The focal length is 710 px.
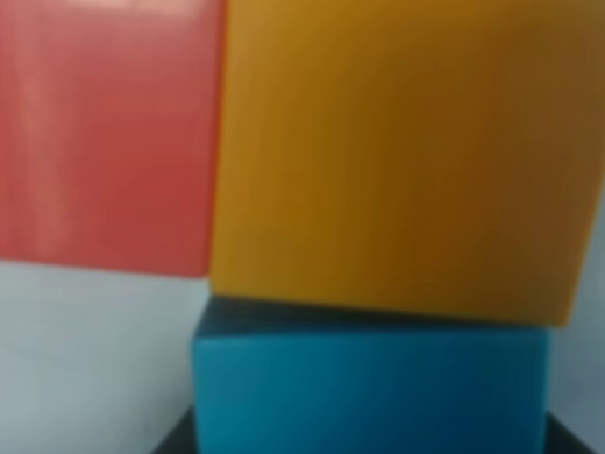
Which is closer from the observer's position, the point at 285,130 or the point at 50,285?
the point at 285,130

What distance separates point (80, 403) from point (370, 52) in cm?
8.2

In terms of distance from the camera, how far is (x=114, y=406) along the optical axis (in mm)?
127

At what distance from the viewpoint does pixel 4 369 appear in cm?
12.4

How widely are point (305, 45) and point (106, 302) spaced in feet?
0.20

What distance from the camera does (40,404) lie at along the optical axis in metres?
0.13

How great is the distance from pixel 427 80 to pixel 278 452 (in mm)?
53

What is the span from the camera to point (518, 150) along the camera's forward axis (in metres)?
0.09

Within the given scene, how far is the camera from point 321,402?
0.10 meters

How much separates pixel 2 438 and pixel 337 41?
94 mm

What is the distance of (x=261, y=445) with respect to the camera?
0.10m

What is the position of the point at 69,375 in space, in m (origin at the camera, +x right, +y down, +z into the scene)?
(-0.040, 0.026, 0.125)

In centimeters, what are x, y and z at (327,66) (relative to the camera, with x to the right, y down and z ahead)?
(0.3, -1.9, 8.5)

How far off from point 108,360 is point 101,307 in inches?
0.39

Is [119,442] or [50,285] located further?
[50,285]

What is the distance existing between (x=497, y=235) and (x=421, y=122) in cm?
1.8

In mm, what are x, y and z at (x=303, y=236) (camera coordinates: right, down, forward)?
(0, 1, 90)

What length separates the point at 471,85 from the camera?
85 mm

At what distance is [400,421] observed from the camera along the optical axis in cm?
9.6

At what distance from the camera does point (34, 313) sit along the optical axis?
12.1 cm

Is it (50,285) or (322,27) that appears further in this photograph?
(50,285)
